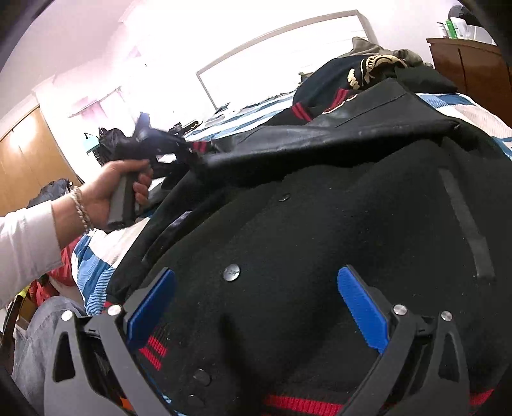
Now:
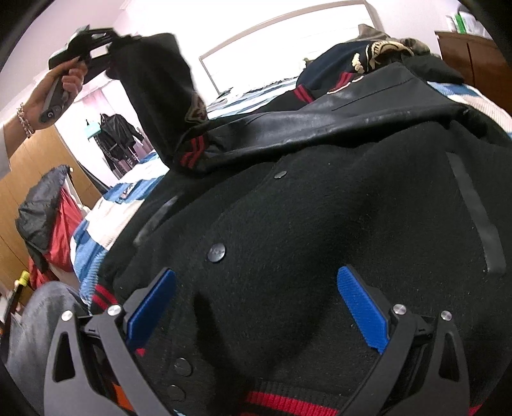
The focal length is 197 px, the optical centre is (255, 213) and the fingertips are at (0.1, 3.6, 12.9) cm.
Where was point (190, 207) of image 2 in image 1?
[199, 229]
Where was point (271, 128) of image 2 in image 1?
[269, 139]
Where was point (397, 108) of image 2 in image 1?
[390, 122]
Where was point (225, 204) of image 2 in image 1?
[235, 227]
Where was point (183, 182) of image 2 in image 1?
[189, 200]
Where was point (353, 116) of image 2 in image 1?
[347, 130]
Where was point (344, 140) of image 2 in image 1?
[342, 160]
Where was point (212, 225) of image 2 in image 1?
[224, 246]
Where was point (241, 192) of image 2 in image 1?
[248, 213]
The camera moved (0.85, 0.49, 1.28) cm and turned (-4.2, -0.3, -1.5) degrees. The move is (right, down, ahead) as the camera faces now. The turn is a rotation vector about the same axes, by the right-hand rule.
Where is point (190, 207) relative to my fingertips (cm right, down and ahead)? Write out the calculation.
In image 1: (199, 229)
Lens distortion: too large to triangulate
Depth by eye ≈ 21.4 cm
Right of the camera ≈ -7.4 cm
Down from the camera ≈ -0.7 cm
Offset = (right, down, depth) - fingertips = (-7.4, -0.7, 21.4) - (0.1, 3.6, 12.9) = (-7.5, -4.3, 8.5) cm
Between the fingers? no
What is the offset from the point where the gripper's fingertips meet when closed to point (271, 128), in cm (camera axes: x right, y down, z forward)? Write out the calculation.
In image 1: (269, 139)
Lens distortion: small
Corrected for the turn = (269, 139) rotated by (4.2, 0.3, 1.5) degrees = (273, 122)
Disparity in y = 122 - 128 = -6 px, too small to triangulate
Depth by eye ≈ 29.2 cm
Right of the camera ≈ 2.5 cm
Down from the camera ≈ -13.6 cm
Offset = (right, down, depth) - fingertips = (2.5, -13.6, 29.2) - (0.1, 3.6, 12.9) = (2.4, -17.2, 16.3) cm
Between the fingers? no
